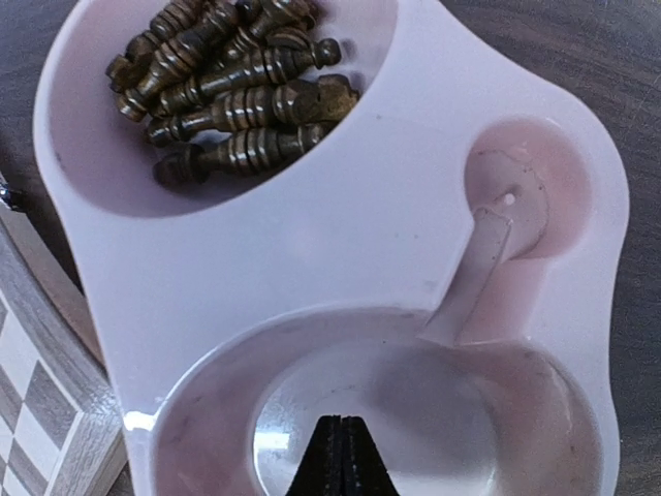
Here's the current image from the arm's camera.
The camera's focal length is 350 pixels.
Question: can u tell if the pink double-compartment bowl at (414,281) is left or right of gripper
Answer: Right.

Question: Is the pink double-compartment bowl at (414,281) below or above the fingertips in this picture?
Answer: Above.

